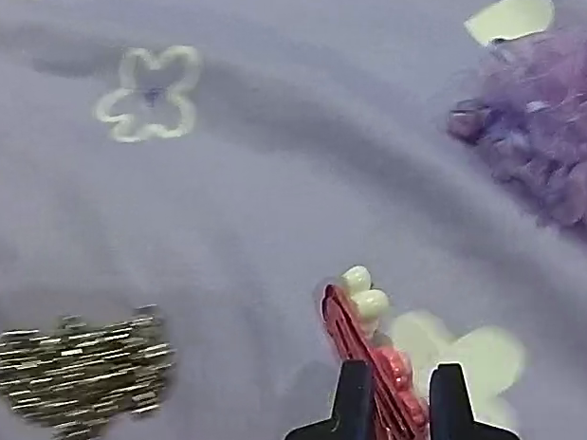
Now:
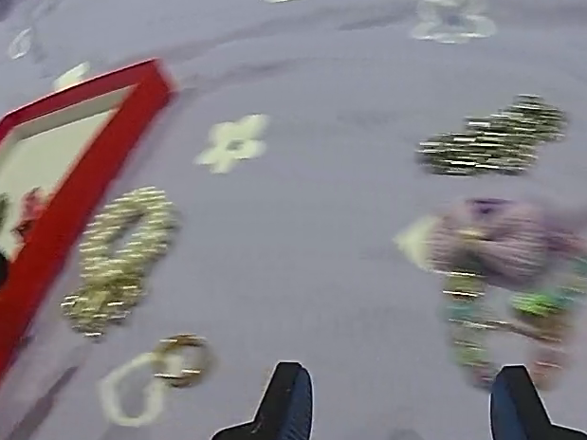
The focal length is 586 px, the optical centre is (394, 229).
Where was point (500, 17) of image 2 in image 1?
[207, 108]
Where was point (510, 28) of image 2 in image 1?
[212, 139]
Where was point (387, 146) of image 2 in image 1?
out of view
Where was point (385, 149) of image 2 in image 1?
out of view
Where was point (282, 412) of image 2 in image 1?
on the gripper
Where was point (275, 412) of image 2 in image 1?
on the gripper
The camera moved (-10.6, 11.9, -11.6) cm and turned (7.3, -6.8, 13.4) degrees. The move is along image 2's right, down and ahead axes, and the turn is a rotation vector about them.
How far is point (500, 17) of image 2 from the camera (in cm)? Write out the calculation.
Match in image 1: (207, 108)
Lens distortion: too large to triangulate
Estimated depth ≈ 31.7 cm
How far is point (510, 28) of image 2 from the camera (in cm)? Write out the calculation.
Match in image 1: (212, 139)
Lens distortion: too large to triangulate
Estimated depth ≈ 31.1 cm
